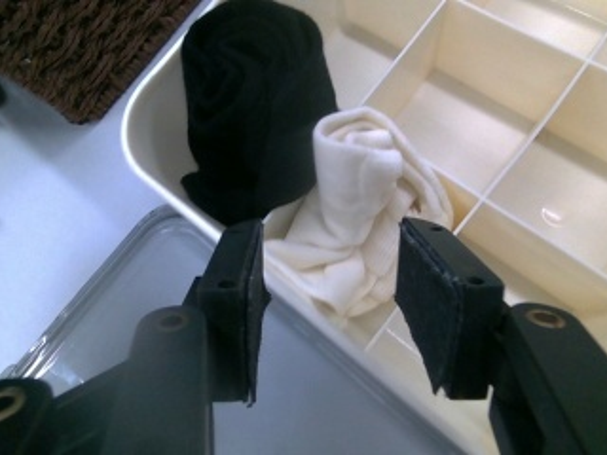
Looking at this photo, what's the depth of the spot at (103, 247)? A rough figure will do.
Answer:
about 22 centimetres
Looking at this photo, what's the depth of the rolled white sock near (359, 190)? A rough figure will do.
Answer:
about 14 centimetres
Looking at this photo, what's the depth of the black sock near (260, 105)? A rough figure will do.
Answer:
about 14 centimetres
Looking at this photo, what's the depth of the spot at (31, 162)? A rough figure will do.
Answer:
about 24 centimetres
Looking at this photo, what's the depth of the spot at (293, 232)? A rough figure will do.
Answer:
about 16 centimetres
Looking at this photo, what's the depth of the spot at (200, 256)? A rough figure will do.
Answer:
about 21 centimetres
